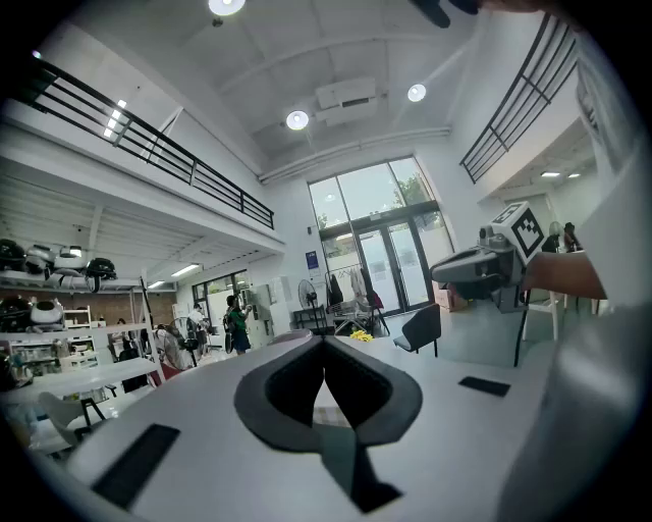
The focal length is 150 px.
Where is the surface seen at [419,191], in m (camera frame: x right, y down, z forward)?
(2.933, -2.158, 3.990)

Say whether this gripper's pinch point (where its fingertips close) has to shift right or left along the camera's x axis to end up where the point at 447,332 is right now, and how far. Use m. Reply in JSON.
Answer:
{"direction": "right", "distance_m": 2.101}

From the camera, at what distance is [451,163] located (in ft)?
11.259

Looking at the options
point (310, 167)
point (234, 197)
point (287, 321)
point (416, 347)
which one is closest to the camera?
point (416, 347)

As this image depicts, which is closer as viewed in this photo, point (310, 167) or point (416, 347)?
point (416, 347)

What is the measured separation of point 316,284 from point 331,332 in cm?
128.1

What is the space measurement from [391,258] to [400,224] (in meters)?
1.005

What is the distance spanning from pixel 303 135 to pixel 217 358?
23.721ft

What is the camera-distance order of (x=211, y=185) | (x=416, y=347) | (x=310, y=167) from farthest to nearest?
(x=310, y=167) → (x=211, y=185) → (x=416, y=347)

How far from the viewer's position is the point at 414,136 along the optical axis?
11.481 ft

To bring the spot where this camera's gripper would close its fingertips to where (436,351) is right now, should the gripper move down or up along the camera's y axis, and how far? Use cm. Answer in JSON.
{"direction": "down", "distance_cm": 91.1}

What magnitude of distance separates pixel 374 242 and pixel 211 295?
5913 millimetres

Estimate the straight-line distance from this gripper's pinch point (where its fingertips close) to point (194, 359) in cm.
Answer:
269.2

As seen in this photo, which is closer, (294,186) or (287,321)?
(287,321)

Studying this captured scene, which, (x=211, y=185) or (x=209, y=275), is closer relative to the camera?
(x=211, y=185)

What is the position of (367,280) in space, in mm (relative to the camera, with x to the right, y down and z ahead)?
(1042, 440, 3498)

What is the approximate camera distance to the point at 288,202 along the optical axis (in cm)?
450.8

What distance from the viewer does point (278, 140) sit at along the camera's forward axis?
3974 millimetres

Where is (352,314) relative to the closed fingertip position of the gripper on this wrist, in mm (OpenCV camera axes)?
(677, 1132, 3226)

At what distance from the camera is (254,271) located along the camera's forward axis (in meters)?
4.440

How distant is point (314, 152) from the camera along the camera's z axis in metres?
4.223

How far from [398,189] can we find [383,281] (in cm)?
279.9

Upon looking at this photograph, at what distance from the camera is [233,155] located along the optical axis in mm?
3288

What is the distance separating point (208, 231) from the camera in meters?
2.061

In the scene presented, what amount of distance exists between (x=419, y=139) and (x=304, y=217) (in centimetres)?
460.1

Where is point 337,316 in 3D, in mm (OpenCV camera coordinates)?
(365, 1319, 3589)

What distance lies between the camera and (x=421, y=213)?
3858mm
